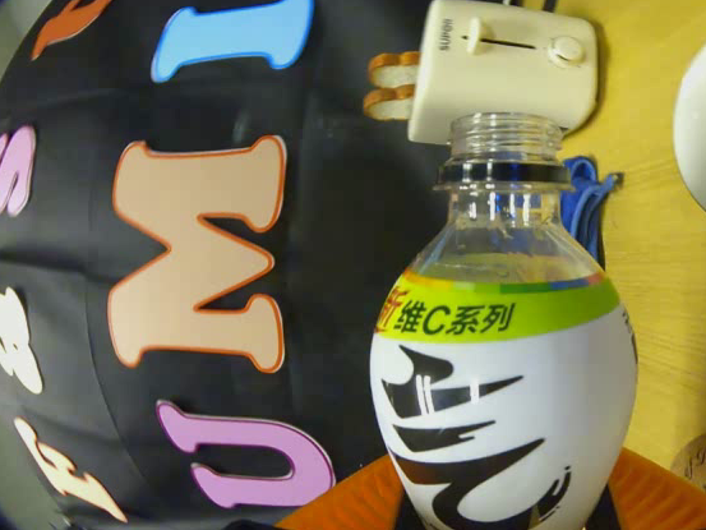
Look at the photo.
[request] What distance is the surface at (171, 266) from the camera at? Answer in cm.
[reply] 61.7 cm
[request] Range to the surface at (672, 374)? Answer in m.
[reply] 0.200 m
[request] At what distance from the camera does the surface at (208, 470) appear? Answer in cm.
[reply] 69.3 cm
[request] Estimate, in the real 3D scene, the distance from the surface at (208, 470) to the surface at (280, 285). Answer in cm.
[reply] 46.1 cm
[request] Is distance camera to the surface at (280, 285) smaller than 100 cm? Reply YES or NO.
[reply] YES
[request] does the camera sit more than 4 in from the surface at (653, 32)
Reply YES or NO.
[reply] YES
